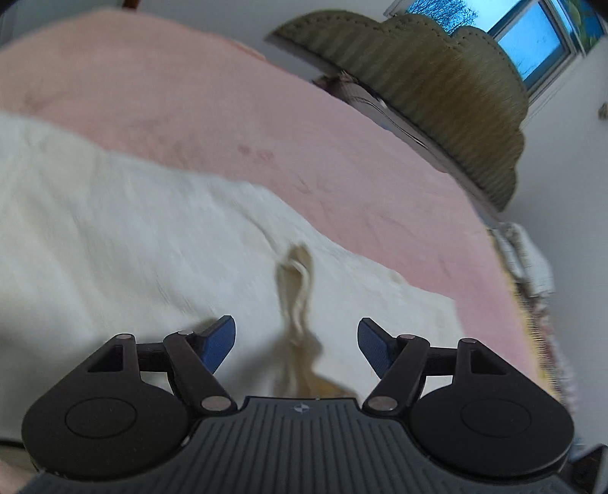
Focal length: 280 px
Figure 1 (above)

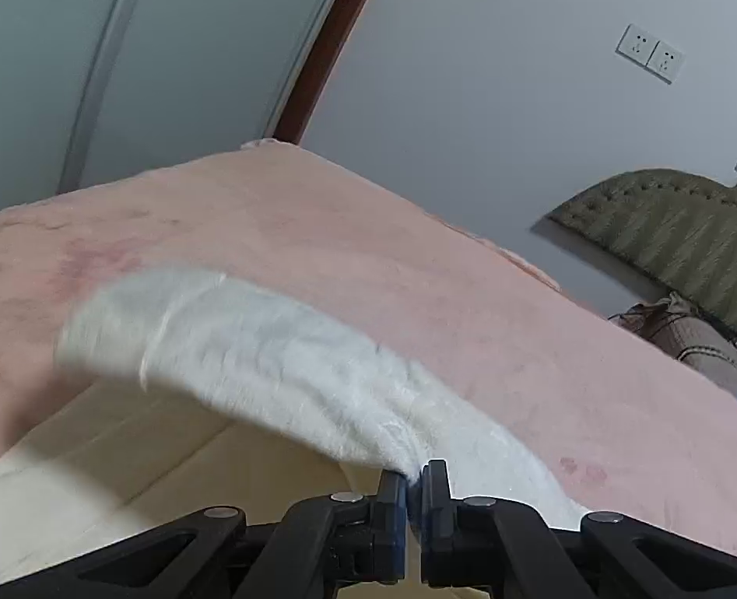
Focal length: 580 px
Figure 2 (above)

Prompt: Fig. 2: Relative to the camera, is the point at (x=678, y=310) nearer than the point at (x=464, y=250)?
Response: no

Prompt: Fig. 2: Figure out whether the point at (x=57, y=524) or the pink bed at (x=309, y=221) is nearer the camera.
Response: The point at (x=57, y=524) is nearer.

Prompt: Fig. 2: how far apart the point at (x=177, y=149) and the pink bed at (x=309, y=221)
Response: approx 79.4 centimeters

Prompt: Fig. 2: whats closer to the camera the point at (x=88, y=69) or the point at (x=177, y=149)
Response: The point at (x=88, y=69) is in front.

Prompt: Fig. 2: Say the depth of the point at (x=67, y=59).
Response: That's 74.6 centimeters.

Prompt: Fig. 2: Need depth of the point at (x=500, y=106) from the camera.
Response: Approximately 149.5 centimeters.

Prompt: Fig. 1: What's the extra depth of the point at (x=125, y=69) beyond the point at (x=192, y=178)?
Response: The gap is 3.9 centimeters.

